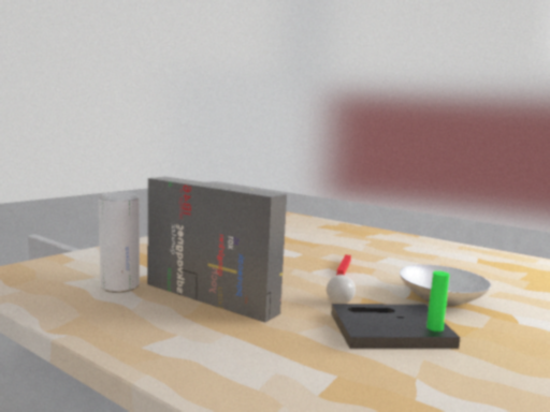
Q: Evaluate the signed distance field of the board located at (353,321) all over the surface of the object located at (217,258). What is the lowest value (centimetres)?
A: 6.6
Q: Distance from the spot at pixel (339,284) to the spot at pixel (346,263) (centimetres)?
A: 17.7
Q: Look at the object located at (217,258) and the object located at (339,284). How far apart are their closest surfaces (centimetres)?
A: 7.6
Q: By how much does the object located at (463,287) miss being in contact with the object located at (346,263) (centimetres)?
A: 9.5
